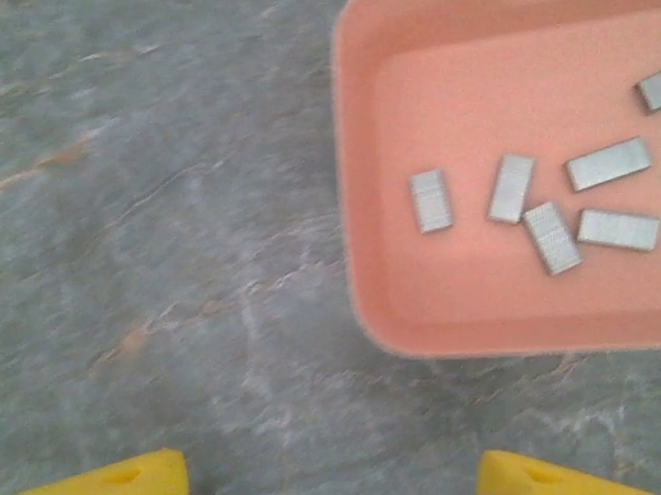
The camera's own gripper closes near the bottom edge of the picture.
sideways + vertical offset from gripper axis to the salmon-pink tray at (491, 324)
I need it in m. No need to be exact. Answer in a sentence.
Aligning the claw with the salmon-pink tray at (491, 324) in the gripper frame takes 0.06 meters right and 0.03 meters down.

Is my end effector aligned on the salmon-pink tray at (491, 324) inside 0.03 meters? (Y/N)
N.

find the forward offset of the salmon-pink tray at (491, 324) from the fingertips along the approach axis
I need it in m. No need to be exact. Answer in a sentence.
Along where the gripper points, the separation between its tips and the salmon-pink tray at (491, 324) is 0.11 meters.

